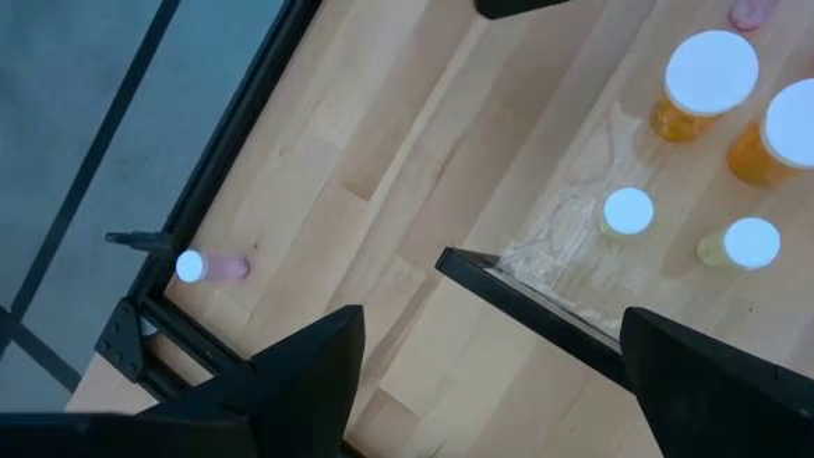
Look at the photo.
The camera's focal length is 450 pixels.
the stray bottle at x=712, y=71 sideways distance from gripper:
13 cm right
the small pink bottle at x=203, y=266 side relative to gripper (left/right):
left
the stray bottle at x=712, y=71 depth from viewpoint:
24 cm
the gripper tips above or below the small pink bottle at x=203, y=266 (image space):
below
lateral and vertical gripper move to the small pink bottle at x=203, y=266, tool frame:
22 cm left, 8 cm down
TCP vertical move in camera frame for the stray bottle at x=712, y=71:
up
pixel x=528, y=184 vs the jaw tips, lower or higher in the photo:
higher
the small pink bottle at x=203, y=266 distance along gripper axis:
25 cm
